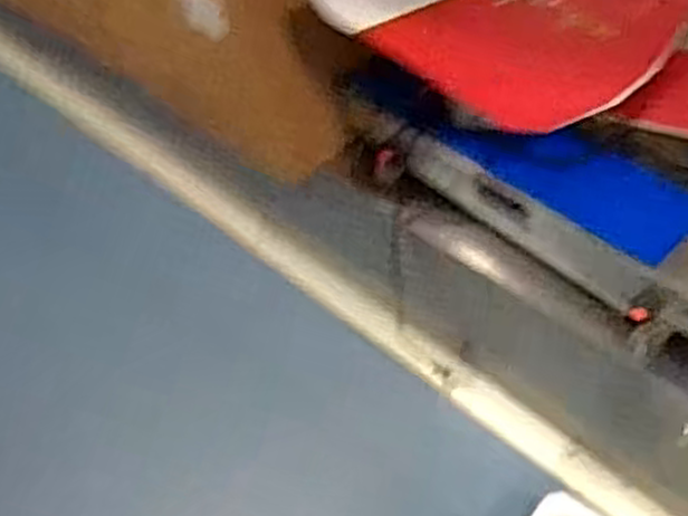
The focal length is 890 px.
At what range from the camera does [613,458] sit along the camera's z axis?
4.472 feet

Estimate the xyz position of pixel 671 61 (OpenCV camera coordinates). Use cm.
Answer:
(40.7, -24.7, 105.1)

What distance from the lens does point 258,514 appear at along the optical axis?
56.75 inches

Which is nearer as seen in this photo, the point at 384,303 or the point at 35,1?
the point at 384,303

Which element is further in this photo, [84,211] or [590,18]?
[84,211]

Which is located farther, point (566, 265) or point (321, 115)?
point (321, 115)

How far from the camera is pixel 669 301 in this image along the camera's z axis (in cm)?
102.3

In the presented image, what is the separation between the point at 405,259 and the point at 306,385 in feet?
0.942

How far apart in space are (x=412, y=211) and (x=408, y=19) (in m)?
0.347

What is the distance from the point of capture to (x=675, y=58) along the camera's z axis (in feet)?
3.444

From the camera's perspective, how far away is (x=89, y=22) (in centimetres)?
172.5

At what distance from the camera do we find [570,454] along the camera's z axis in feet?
4.716

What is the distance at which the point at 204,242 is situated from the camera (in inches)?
80.22

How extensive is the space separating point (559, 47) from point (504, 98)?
107 millimetres

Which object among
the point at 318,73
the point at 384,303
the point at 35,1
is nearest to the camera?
the point at 318,73

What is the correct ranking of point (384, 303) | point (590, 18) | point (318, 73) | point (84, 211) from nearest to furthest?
point (590, 18), point (318, 73), point (384, 303), point (84, 211)

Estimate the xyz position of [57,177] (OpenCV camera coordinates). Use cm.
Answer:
(-62.6, -18.5, 216.3)

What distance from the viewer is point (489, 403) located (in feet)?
5.015

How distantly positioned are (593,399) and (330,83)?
0.636m

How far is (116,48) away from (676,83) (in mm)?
1100

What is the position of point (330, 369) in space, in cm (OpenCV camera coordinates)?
(-1.9, 18.9, 156.4)

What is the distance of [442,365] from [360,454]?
0.716 ft

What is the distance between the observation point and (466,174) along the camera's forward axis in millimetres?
1260
